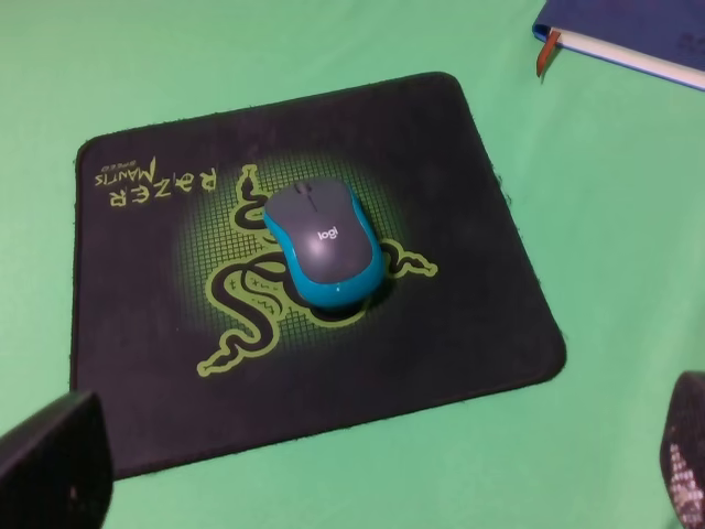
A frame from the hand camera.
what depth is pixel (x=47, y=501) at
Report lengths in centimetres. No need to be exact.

Around 9 centimetres

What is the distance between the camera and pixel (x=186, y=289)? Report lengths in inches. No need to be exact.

Around 15 inches

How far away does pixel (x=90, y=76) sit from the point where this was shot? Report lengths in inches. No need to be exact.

Around 20 inches

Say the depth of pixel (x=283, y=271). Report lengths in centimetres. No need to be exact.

Around 40 centimetres

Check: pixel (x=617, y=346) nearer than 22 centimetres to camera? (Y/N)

N

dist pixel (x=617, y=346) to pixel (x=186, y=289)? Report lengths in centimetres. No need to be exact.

Around 24 centimetres

